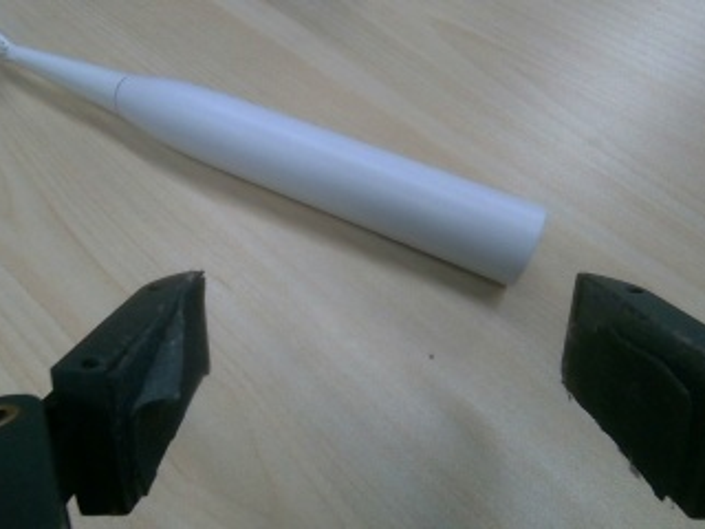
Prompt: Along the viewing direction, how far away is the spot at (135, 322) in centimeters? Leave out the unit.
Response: 7.2

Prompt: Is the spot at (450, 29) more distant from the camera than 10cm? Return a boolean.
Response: true

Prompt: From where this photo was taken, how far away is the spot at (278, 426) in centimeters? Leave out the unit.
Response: 13.0

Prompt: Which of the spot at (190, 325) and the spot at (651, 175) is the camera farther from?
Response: spot at (651, 175)

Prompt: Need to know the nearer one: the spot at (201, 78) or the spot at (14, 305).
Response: spot at (14, 305)

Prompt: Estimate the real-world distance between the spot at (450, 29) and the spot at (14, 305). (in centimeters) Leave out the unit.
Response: 21.0

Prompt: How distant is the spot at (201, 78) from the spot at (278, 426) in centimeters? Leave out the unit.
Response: 14.6

